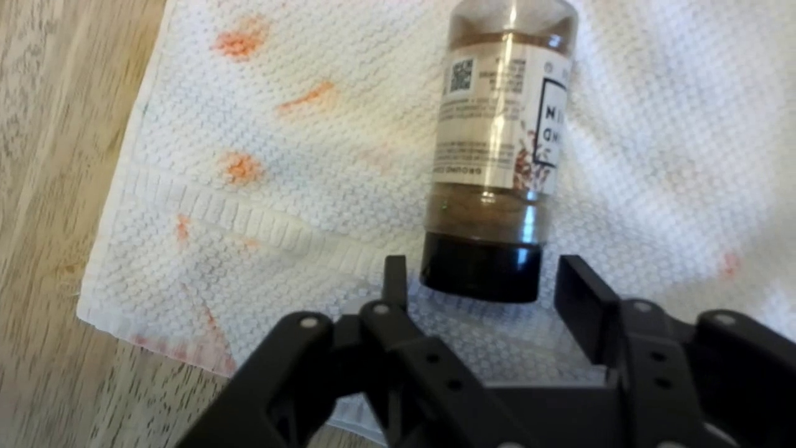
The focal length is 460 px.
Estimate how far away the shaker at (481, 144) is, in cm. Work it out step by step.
Physical size ≈ 4.5 cm
Opposite edges: (436, 139), (560, 155)
Size in the image = √((560 - 436)² + (155 - 139)²) = 125 px
Distance = focal length · physical size / size in the image = 460 · 4.5 / 125 = 16.6 cm
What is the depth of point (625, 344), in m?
0.100
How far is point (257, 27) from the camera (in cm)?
19.2
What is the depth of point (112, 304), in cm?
19.8
